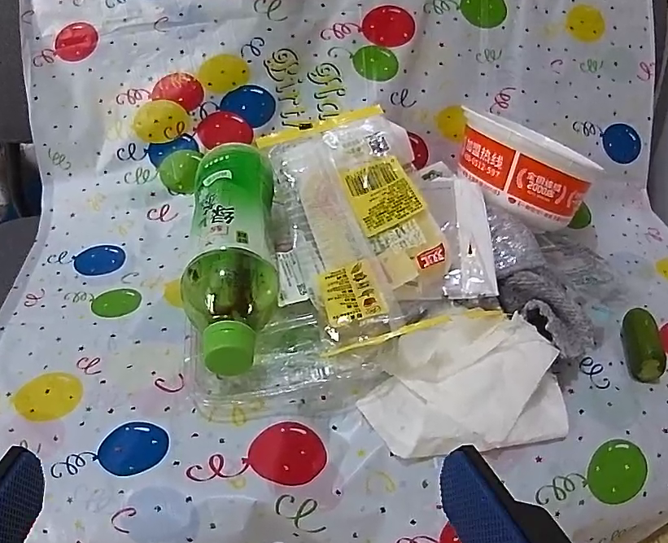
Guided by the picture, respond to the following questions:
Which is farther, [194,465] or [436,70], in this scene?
[436,70]

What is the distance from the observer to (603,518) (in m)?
0.257

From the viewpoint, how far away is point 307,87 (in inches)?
17.78

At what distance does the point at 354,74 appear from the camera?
44.7 centimetres

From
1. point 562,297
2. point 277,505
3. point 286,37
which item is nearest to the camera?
point 277,505

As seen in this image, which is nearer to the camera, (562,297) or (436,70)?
(562,297)

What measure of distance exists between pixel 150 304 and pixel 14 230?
0.717 ft

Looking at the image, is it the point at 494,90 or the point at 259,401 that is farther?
the point at 494,90

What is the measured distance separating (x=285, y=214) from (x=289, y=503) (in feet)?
0.674

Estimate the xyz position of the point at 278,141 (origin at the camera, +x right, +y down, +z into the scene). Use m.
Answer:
(-0.042, -0.105, 0.394)

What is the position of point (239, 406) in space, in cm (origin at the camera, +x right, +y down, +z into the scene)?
(-5.6, 8.2, 29.2)

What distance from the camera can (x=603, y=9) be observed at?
1.405ft

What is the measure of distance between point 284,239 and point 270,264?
44 millimetres

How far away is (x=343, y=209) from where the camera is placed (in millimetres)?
365

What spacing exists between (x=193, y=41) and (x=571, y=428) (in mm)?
434

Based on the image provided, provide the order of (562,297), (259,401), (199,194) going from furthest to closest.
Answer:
(199,194), (562,297), (259,401)

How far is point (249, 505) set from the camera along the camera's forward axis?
9.71 inches

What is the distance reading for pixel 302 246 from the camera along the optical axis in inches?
13.92

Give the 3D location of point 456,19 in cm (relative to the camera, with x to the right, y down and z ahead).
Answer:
(12.7, -24.3, 43.4)

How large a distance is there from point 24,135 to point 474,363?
1.570ft

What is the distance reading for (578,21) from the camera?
1.433 ft

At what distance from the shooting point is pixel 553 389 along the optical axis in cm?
29.7

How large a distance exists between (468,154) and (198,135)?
0.820ft
